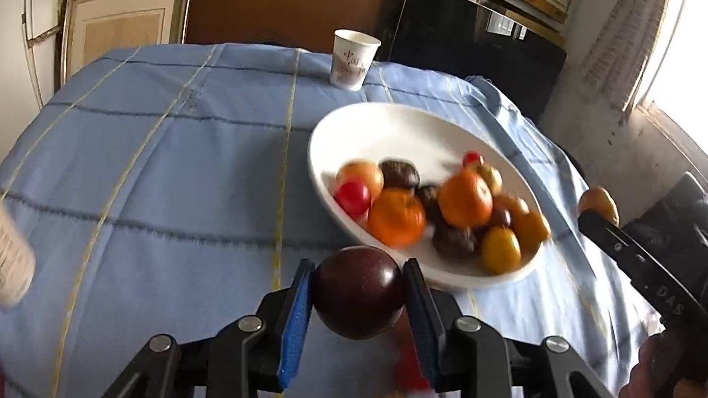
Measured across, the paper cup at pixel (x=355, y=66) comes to 2.4 inches.
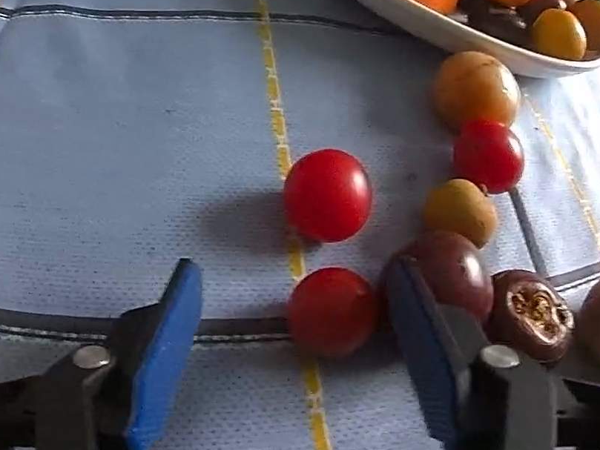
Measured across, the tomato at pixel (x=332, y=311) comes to 1.0 inches.
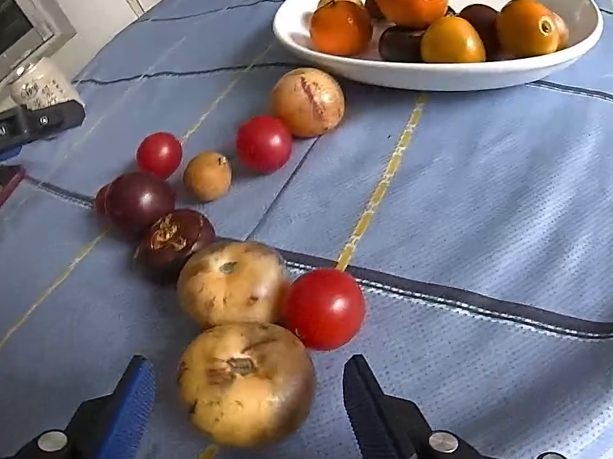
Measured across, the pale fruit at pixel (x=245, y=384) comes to 1.7 inches.
